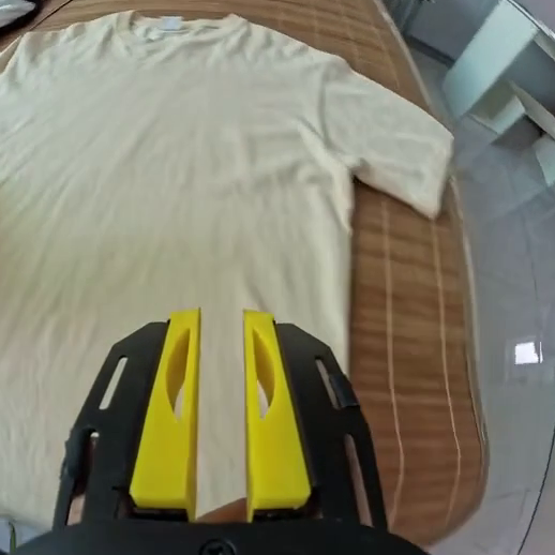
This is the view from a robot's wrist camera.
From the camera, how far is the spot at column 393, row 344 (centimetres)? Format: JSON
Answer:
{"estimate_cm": 28.0}
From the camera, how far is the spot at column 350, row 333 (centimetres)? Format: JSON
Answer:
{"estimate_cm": 27.5}
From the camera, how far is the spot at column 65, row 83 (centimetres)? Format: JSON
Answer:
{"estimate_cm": 32.2}
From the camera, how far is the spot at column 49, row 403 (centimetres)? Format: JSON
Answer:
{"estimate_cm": 17.8}
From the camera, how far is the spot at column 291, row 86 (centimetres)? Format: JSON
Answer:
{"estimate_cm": 39.3}
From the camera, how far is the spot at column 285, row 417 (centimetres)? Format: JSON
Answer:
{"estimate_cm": 7.3}
